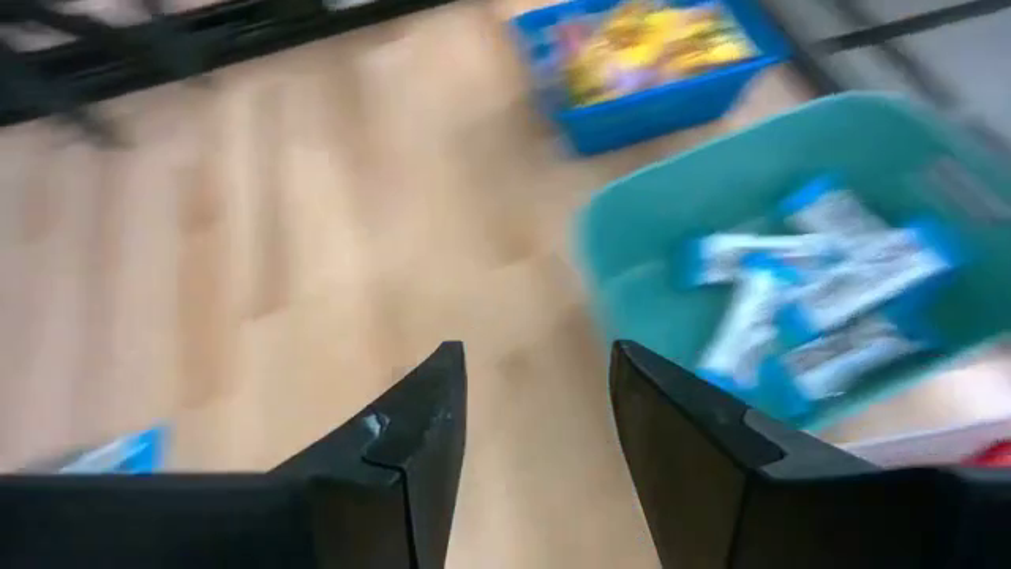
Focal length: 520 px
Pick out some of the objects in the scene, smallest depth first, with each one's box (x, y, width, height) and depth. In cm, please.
white blue snack bar: [761, 315, 176, 102]; 26.8 cm
white blue snack bar: [777, 218, 182, 120]; 27.5 cm
white blue snack bar: [697, 253, 99, 141]; 27.7 cm
teal plastic bin: [577, 93, 434, 337]; 28.1 cm
white blue snack bar: [55, 427, 111, 47]; 29.3 cm
white blue snack bar: [687, 234, 145, 52]; 30.4 cm
white blue snack bar: [779, 174, 112, 77]; 30.8 cm
blue plastic bin: [513, 0, 275, 155]; 34.5 cm

